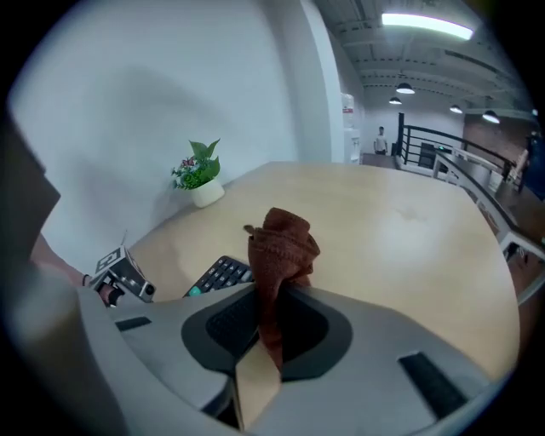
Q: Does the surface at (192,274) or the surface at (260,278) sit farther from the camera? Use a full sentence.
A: Between the surface at (192,274) and the surface at (260,278), the greater distance from the camera belongs to the surface at (192,274).
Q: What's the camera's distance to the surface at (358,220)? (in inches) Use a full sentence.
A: The distance from the camera to the surface at (358,220) comes out to 9.4 in.
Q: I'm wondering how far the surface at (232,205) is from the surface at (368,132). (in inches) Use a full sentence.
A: The distance separating the surface at (368,132) and the surface at (232,205) is roughly 214.7 in.
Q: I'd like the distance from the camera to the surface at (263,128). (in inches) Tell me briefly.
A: The scene depth at the surface at (263,128) is 27.6 in.
